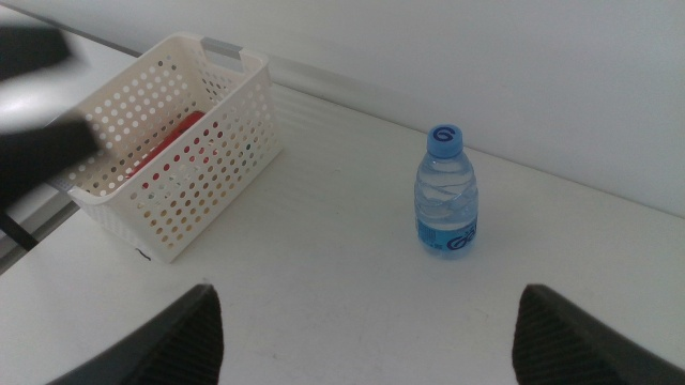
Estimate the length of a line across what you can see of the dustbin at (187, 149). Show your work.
Physical size ~ 21.7 cm
Edges: (114, 77), (235, 197)
Size in pixels = sqrt((235 - 114)**2 + (197 - 77)**2) = 170 px
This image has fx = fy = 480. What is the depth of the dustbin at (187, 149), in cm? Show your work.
Distance = focal length * physical size / size in pixels = 480 * 21.7 / 170 = 61.3 cm
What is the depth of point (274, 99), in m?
0.781
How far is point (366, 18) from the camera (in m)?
0.596
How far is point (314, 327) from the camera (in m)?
0.506
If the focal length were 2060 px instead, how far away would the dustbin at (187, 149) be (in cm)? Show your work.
Distance = focal length * physical size / size in pixels = 2060 * 21.7 / 170 = 263.0 cm
